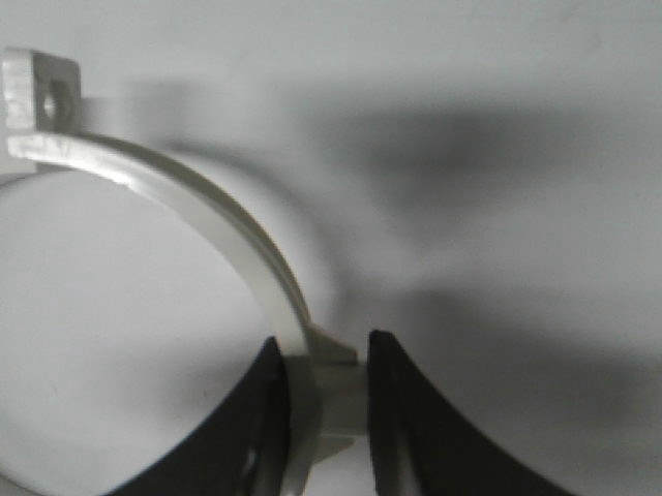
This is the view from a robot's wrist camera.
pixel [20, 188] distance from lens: 6 inches
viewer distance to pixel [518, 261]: 6 inches
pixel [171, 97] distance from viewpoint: 6 inches
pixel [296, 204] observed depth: 6 inches
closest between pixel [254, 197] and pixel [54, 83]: pixel [54, 83]
